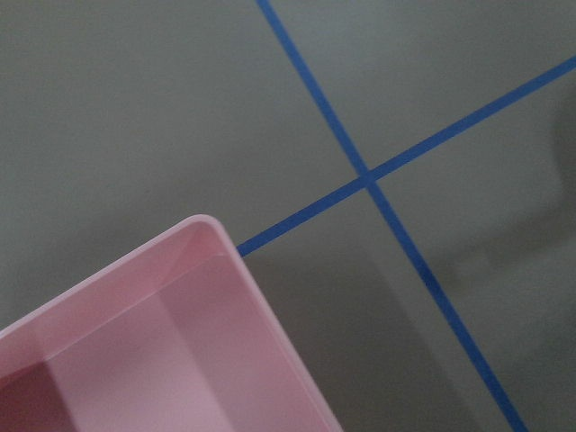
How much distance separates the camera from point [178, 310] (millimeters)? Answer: 326 mm
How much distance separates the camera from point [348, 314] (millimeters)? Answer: 332 mm
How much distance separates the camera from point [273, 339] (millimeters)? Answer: 324 mm
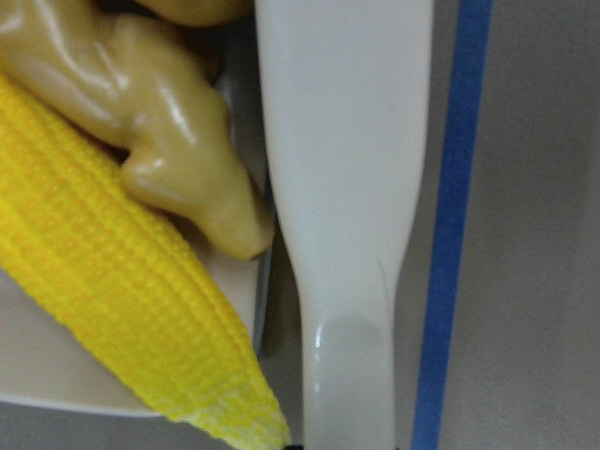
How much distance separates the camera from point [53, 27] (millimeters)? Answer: 111 mm
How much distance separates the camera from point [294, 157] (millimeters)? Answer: 106 mm
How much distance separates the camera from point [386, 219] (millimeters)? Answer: 110 mm
